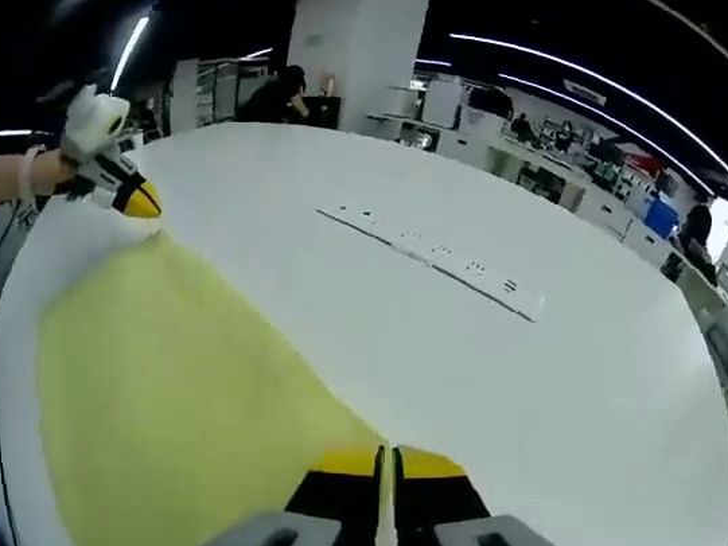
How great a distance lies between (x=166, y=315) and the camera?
18.6 cm

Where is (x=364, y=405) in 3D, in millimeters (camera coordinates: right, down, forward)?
(-1, 77, 153)

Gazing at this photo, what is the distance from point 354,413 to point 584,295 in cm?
32.8

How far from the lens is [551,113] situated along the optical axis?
394.8cm

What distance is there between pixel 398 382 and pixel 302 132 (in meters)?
1.009

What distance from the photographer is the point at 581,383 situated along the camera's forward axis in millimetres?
172

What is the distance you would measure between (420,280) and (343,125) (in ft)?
7.856

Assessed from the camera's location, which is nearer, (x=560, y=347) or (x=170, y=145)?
(x=560, y=347)

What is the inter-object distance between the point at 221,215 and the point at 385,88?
7.509 ft

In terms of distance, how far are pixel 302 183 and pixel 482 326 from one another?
14.26 inches

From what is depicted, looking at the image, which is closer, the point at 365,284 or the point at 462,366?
the point at 462,366

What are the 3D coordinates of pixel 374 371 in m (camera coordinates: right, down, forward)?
(0.007, 0.063, 0.174)

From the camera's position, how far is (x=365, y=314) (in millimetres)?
217

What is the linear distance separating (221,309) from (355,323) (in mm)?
105

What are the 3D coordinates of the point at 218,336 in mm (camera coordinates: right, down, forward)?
(-103, 42, 177)

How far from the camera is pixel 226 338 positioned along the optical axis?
17.7 cm

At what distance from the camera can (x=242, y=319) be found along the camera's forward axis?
19.3 centimetres

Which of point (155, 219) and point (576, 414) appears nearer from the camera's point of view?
point (576, 414)

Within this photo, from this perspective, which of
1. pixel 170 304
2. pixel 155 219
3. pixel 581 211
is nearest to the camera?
pixel 170 304

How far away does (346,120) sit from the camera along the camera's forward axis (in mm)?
2240

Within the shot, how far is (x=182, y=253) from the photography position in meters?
0.256

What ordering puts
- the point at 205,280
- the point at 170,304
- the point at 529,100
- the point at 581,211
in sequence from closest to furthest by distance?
the point at 170,304 < the point at 205,280 < the point at 581,211 < the point at 529,100

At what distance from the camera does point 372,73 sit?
2.129m
